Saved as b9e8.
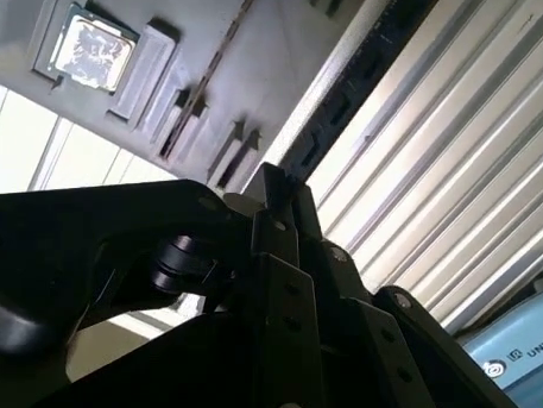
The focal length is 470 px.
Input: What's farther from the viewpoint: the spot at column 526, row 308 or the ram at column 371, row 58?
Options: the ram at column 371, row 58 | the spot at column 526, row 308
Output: the spot at column 526, row 308
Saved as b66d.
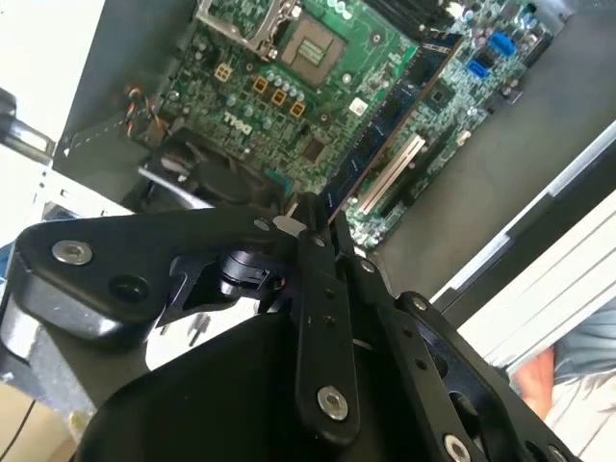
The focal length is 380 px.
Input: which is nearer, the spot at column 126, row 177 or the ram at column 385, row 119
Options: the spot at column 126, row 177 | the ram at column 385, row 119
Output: the ram at column 385, row 119
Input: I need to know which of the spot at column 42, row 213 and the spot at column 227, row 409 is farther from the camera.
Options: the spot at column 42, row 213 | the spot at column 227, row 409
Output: the spot at column 42, row 213
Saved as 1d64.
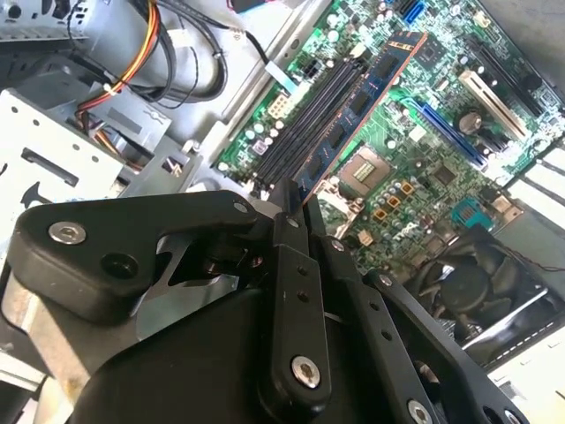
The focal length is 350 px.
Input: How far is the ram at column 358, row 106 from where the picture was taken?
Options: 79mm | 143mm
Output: 143mm
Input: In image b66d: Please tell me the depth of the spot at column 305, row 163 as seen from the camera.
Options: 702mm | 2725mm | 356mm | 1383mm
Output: 356mm
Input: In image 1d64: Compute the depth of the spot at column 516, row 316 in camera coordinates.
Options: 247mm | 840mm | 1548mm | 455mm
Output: 247mm
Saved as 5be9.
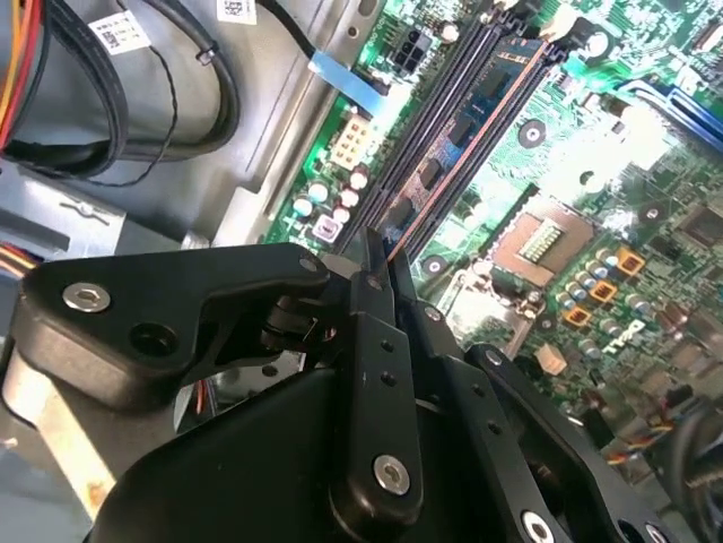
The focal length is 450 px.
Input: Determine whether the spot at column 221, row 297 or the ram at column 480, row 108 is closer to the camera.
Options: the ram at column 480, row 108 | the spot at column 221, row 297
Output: the spot at column 221, row 297
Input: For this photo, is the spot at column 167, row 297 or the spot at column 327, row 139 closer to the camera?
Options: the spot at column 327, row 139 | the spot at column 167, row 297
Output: the spot at column 167, row 297
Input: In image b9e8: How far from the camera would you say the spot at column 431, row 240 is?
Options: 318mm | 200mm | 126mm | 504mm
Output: 318mm
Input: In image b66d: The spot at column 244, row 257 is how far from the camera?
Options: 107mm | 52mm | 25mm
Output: 107mm
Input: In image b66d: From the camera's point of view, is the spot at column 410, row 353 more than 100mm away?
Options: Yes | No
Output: No
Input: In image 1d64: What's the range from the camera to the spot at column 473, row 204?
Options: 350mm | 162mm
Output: 350mm
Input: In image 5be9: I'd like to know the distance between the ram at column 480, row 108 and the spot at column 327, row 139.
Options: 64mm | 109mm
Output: 64mm
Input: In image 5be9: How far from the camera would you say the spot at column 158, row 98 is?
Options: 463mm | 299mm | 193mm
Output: 193mm
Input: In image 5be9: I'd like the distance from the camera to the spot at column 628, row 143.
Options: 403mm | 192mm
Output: 192mm
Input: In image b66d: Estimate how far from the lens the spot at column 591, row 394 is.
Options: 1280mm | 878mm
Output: 878mm
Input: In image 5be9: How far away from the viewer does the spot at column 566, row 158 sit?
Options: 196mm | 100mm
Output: 196mm
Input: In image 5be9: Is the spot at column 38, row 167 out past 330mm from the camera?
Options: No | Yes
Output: No
